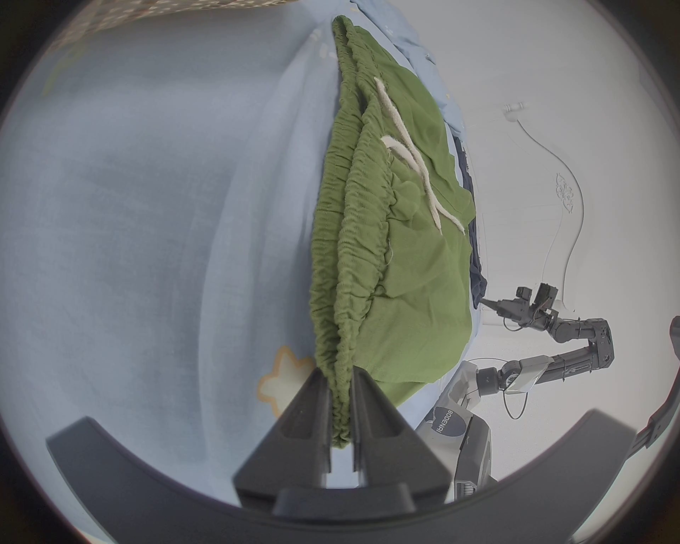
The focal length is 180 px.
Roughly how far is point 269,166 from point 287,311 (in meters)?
0.066

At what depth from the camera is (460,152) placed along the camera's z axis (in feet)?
1.976

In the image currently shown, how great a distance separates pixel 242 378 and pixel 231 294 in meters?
0.035

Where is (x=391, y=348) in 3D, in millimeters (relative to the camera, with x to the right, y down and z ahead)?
(33, 48, 109)

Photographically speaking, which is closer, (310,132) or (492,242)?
(310,132)

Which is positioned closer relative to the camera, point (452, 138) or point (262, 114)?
point (262, 114)

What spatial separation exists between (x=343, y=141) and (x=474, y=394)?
0.653 m

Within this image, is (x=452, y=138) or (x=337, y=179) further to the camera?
(x=452, y=138)

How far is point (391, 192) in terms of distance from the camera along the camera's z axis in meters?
0.106

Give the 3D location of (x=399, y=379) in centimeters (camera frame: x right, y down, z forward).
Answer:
(4.5, 8.1, 12.2)

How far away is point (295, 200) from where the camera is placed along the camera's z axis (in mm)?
84

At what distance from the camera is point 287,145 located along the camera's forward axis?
79mm

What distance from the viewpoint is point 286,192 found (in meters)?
0.080

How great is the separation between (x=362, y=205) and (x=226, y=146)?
0.069 meters

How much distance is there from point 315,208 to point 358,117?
0.258 feet

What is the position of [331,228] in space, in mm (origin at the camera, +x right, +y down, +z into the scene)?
(-4, -22, 90)

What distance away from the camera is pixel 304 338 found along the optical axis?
0.285 ft

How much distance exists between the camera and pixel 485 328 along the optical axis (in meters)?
0.775

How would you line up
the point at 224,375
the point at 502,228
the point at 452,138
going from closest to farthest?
the point at 224,375 < the point at 452,138 < the point at 502,228

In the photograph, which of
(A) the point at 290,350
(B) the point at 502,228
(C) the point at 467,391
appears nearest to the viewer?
(A) the point at 290,350

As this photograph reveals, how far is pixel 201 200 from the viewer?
0.178 feet

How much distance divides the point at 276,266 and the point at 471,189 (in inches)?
40.42

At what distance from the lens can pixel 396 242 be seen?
109mm
